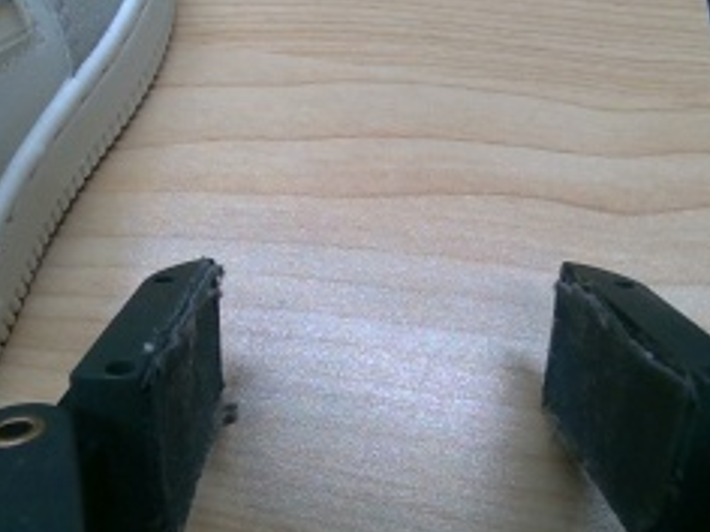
Input: Depth estimate for the spot at (521, 82), please. Measure in mm. Roughly is fine. Leave out the unit.
Output: 148
Input: How big is the depth gap between the spot at (169, 208) and the spot at (455, 491), in mm? Roughly is fine. Leave out the unit.
Output: 25
Input: Find the distance between the spot at (260, 491) and the camera. Measure in mm. Roughly is fine. Leave out the unit.
Output: 102
Input: Is the spot at (582, 269) in front of the spot at (645, 238), as seen from the camera?
Output: yes
Input: distance the spot at (582, 269) and the spot at (320, 398)
Measure in mm. Roughly is fine. Leave out the unit.
Output: 47
